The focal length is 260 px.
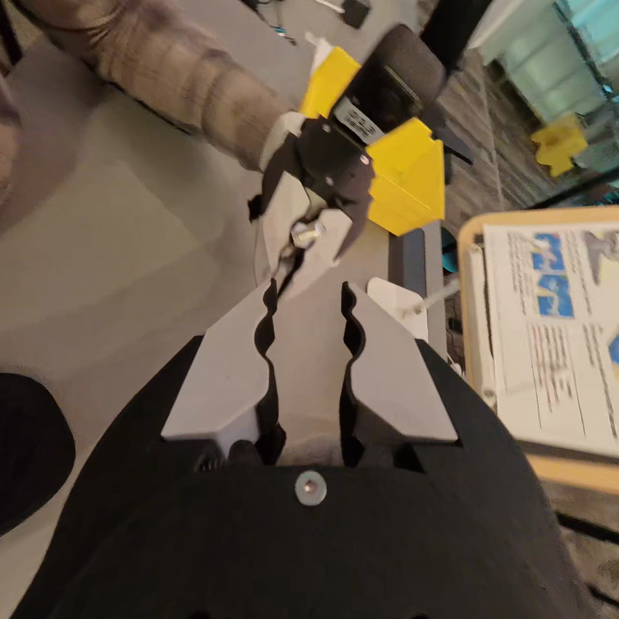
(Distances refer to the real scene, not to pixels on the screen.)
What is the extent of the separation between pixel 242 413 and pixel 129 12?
424mm

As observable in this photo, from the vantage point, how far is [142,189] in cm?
32.6

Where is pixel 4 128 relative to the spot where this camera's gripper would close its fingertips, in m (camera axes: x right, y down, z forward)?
(-0.247, -0.132, 0.058)

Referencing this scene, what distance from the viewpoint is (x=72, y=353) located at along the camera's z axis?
0.838 feet

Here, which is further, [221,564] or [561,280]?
[561,280]

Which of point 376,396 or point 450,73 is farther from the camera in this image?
point 450,73

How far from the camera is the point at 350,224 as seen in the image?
219 millimetres

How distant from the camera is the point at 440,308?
59.4cm

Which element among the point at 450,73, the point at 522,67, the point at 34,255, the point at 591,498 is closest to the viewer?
the point at 34,255

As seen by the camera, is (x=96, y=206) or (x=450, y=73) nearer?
(x=96, y=206)

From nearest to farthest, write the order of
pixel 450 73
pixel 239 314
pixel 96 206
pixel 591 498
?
pixel 239 314 < pixel 96 206 < pixel 450 73 < pixel 591 498

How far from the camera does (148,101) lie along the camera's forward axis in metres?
0.31

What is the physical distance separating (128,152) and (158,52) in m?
0.11

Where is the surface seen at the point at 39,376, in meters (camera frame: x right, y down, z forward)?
(-0.250, 0.062, 0.240)

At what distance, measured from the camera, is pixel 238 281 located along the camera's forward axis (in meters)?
0.36

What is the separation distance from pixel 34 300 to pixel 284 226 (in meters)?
0.26

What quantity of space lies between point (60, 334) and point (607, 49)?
642.0 cm

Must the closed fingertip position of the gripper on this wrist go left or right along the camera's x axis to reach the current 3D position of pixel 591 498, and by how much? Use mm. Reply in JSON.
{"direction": "right", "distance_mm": 2567}

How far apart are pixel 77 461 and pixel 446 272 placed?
2093 millimetres

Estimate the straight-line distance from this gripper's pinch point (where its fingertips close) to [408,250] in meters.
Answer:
0.50

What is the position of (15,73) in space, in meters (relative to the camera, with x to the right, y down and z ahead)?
(-0.324, -0.260, 0.286)

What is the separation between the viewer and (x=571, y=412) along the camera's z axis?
0.28 metres

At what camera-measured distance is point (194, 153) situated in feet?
1.23

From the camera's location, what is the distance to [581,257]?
0.34 metres

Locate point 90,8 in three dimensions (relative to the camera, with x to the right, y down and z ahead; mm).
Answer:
(-213, -293, 253)

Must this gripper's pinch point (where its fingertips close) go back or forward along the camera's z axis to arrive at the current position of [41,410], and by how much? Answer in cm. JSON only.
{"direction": "forward", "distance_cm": 7.2}

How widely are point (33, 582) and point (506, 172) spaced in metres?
4.39
